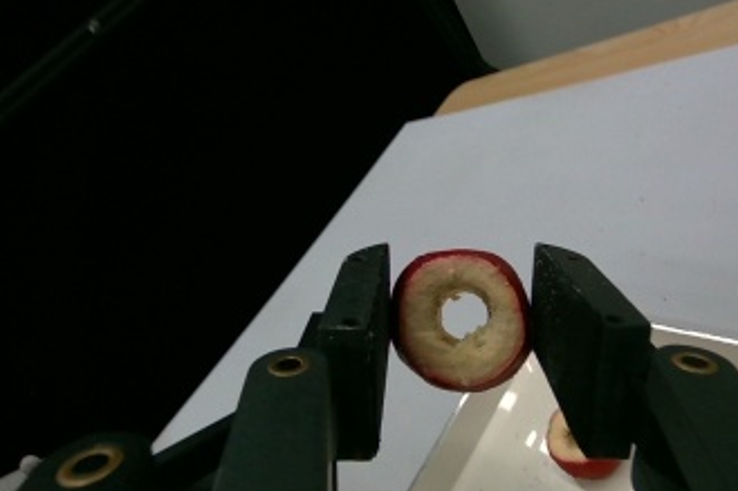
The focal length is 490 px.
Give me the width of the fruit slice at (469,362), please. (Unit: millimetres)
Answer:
Around 22 millimetres
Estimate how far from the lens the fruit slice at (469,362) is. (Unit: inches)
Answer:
Around 3.2 inches
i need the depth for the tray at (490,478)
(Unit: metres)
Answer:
Around 0.224 metres
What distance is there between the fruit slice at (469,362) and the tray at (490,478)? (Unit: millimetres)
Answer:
Around 170 millimetres
